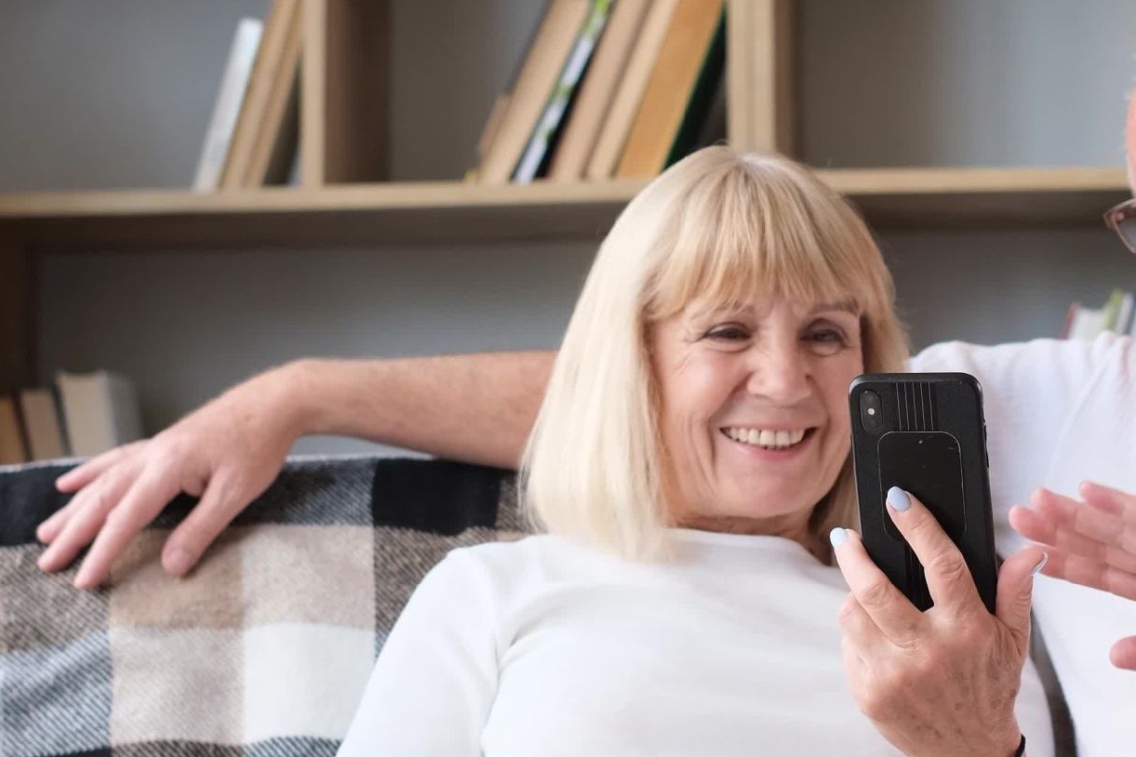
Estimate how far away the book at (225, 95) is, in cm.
241.0
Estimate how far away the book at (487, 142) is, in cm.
235.0
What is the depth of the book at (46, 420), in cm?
241.6
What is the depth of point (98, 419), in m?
2.441
